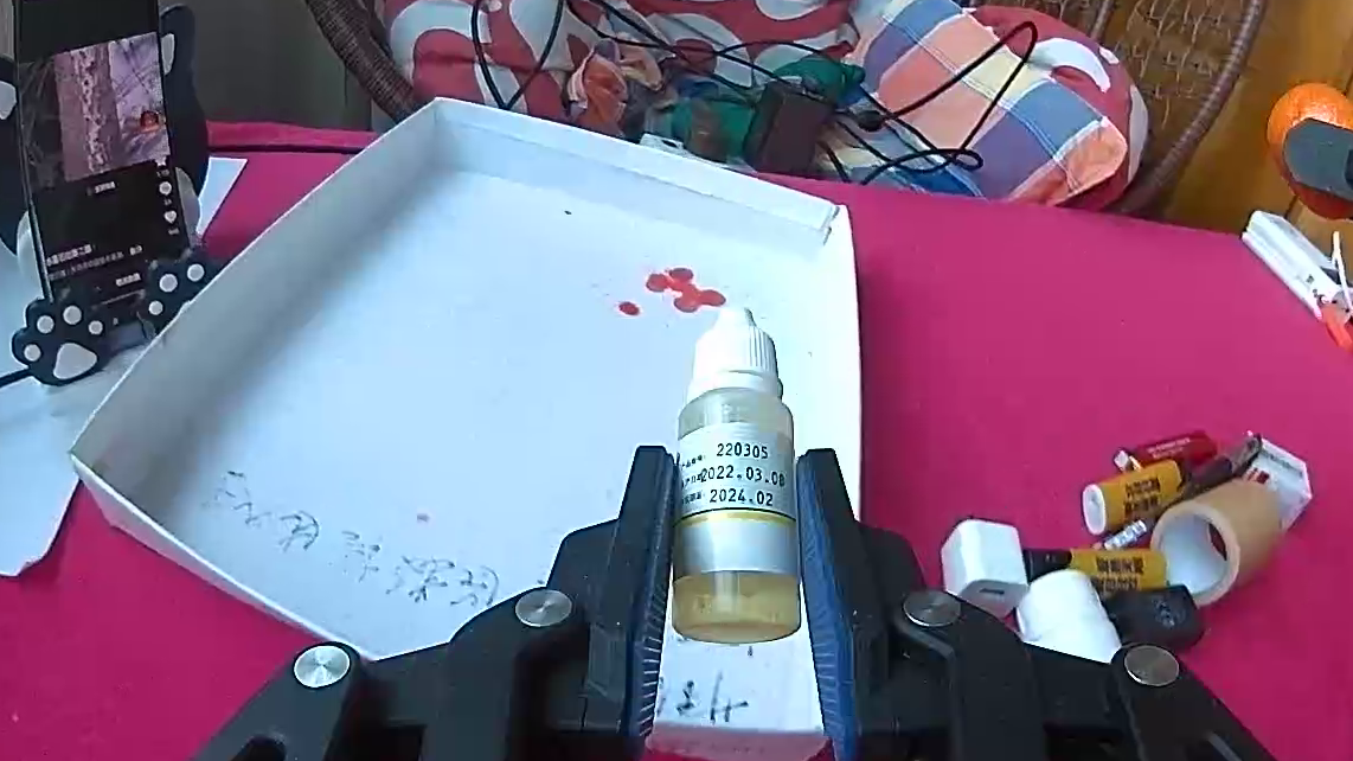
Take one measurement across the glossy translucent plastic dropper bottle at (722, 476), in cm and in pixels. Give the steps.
Real span ≈ 1.8 cm
Edge pixels: (679, 476), (795, 476)
Span in the image = 795 - 679 = 116 px
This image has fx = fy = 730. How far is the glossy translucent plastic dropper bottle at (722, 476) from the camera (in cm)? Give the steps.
Distance = focal length * real span / span in the image = 730 * 1.8 / 116 = 11.3 cm
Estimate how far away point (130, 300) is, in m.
0.22
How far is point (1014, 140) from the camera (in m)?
0.61
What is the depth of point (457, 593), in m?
0.21
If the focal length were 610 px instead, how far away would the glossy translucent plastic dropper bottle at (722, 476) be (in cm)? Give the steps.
Distance = focal length * real span / span in the image = 610 * 1.8 / 116 = 9.5 cm
